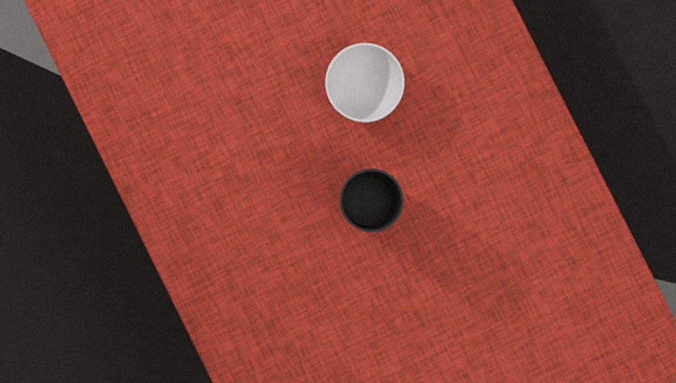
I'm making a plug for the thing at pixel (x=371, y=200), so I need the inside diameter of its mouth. 74 mm
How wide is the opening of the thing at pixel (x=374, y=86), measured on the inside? 103 mm
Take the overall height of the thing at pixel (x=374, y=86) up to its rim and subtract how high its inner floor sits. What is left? 56 mm
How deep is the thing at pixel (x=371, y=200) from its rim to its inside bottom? 121 mm
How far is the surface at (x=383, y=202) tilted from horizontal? 0°
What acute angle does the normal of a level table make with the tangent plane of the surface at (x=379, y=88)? 89°
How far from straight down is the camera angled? 1°
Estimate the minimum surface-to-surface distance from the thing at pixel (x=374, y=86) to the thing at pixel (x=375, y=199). 68 mm
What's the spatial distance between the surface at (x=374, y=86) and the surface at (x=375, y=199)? 165 mm
